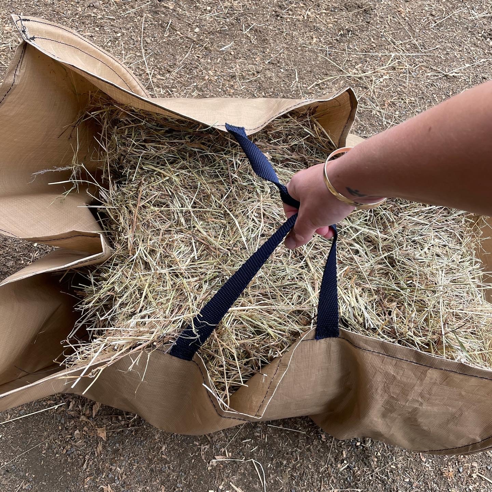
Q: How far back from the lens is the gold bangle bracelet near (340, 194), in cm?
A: 52.6 centimetres
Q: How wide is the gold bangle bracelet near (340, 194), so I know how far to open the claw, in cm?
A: 6.3 centimetres
